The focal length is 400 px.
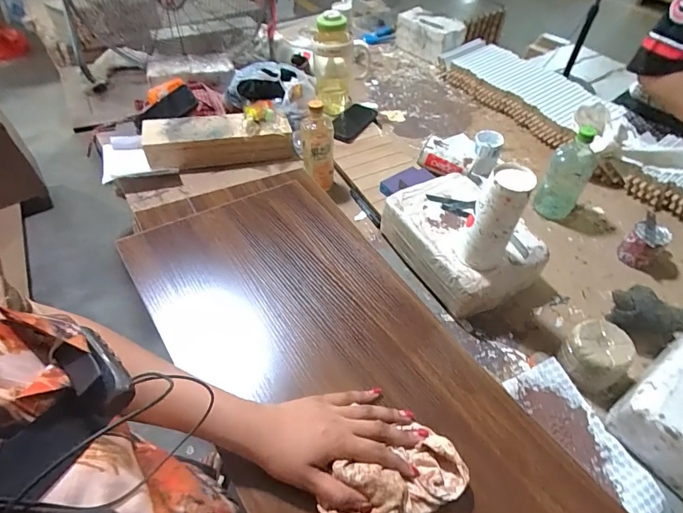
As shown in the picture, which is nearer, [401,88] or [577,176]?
[577,176]

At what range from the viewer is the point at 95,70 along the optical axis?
1169 millimetres

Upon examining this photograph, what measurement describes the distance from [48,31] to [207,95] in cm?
135.0

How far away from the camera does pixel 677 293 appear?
0.79m

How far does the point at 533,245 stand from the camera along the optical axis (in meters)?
0.72

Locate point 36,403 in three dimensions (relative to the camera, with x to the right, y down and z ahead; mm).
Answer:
(-158, 76, 206)

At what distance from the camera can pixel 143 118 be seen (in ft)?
3.23

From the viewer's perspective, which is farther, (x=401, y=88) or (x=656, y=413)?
(x=401, y=88)

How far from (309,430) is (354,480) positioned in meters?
0.06

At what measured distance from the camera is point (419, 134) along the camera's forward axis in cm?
117.6

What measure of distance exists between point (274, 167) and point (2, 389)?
859mm

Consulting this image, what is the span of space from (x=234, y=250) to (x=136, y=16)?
4.917ft

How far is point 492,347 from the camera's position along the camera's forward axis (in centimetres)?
69.3

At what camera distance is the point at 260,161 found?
1009 millimetres

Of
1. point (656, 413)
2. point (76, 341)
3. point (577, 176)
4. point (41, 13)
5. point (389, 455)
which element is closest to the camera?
point (76, 341)

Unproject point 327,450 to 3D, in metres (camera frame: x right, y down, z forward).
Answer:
(-0.014, 0.191, 0.391)

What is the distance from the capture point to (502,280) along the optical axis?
0.70 meters

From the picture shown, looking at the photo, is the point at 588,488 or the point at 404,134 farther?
the point at 404,134

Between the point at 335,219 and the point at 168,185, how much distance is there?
0.48 meters

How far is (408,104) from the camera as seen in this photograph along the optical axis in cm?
126.7

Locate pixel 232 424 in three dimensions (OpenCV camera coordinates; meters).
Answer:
(-0.107, 0.164, 0.387)

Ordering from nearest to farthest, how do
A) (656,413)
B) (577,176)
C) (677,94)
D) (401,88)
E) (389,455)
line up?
1. (389,455)
2. (656,413)
3. (577,176)
4. (677,94)
5. (401,88)

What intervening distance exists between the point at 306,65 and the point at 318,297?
2.930 feet
